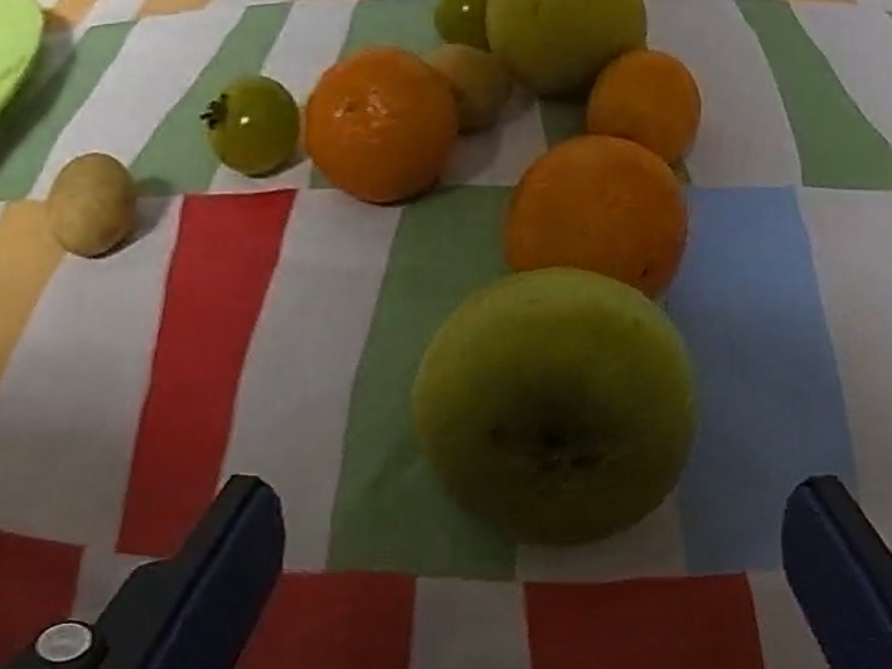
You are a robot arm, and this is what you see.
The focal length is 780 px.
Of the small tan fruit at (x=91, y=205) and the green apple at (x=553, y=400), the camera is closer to the green apple.
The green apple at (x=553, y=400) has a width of 4.6 cm.
